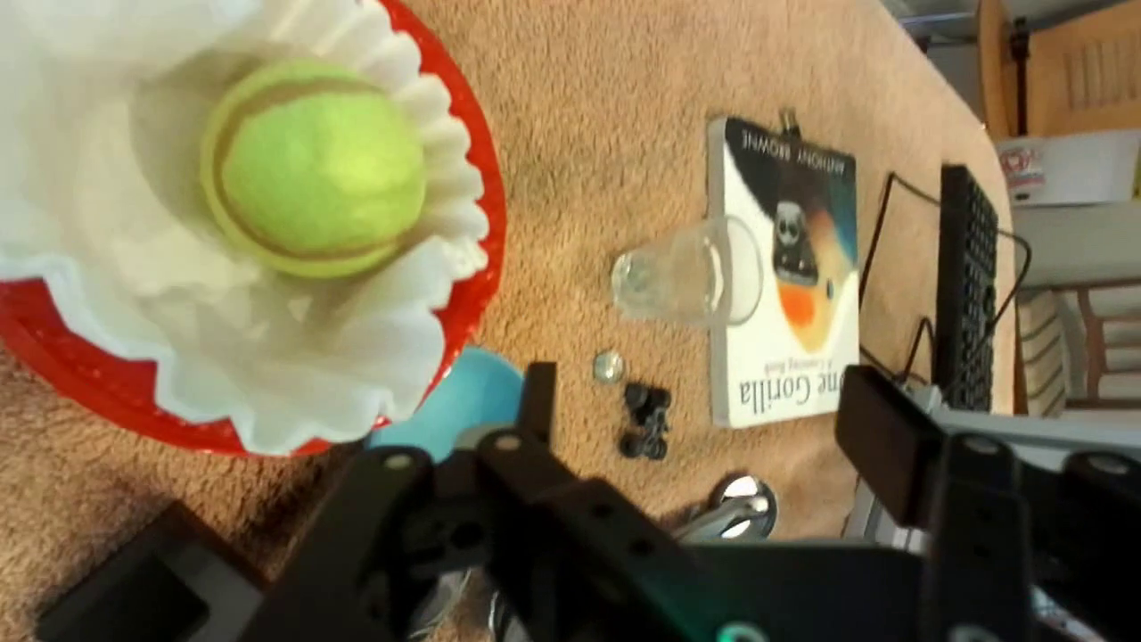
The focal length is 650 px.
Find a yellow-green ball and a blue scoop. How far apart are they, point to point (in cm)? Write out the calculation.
Yellow-green ball: at (315, 176), depth ≈ 17.7 cm
Blue scoop: at (473, 399), depth ≈ 26.7 cm
Offset in the image plane ≈ 7.7 cm
Depth offset = 26.7 − 17.7 = 9.0 cm
Straight-line distance = √(offset in the image plane² + depth offset²) = √(7.7² + 9.0²) = 11.8 cm
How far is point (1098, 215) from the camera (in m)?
2.231
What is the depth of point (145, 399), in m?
0.155
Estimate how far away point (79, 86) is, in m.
0.161
